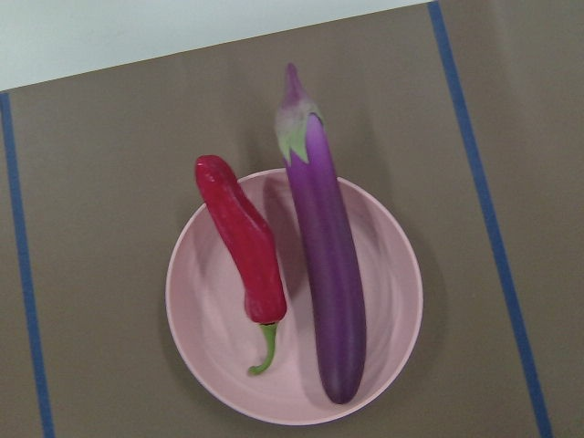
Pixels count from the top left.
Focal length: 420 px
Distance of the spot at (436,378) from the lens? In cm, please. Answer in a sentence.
Measured from the camera, the spot at (436,378) is 34.5 centimetres away.
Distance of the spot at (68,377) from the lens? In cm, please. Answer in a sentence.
Measured from the camera, the spot at (68,377) is 36.5 centimetres away.
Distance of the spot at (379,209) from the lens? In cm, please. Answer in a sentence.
Measured from the camera, the spot at (379,209) is 33.2 centimetres away.
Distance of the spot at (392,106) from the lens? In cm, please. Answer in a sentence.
Measured from the camera, the spot at (392,106) is 37.1 centimetres away.
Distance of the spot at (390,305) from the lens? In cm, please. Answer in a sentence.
Measured from the camera, the spot at (390,305) is 34.6 centimetres away.
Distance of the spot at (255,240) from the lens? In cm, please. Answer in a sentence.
Measured from the camera, the spot at (255,240) is 31.5 centimetres away.
